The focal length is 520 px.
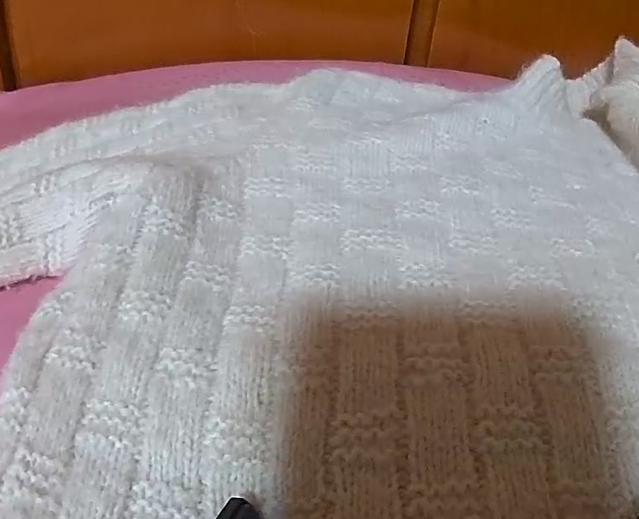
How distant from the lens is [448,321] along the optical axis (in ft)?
0.487

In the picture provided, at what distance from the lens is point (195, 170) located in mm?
207

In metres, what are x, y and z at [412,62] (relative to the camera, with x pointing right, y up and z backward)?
(0.070, 0.170, -0.421)

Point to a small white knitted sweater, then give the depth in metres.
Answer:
[450, 250], 0.173 metres

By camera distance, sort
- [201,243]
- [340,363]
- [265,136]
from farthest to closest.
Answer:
[265,136], [201,243], [340,363]

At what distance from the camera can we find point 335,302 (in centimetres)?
15.7

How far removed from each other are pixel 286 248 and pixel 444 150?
9.3cm

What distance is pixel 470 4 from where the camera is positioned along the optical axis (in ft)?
1.240

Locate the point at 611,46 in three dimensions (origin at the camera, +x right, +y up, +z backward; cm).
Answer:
(23.3, 19.9, -37.6)

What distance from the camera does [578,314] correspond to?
0.474 ft

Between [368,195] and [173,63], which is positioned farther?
[173,63]

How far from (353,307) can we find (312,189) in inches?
2.63

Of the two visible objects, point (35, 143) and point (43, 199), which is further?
point (35, 143)

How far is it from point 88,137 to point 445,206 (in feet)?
0.604

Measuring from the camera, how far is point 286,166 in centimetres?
22.0

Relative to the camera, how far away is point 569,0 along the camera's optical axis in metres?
0.359

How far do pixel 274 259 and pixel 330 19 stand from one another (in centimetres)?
30.3

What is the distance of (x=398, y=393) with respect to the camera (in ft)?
0.431
